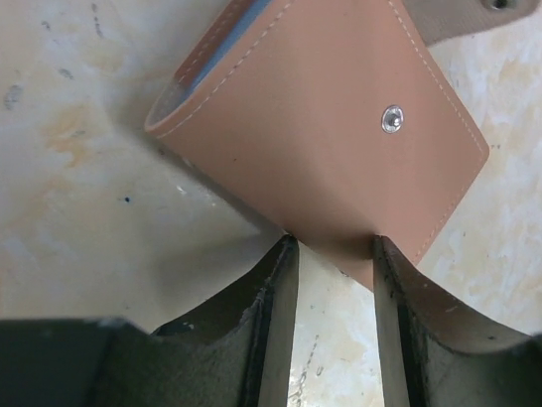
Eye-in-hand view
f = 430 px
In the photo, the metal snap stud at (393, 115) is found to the right of the gripper.
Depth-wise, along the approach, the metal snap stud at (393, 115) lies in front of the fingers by 23 mm.
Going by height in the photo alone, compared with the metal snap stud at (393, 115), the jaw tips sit lower.
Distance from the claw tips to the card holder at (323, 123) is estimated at 48 mm.
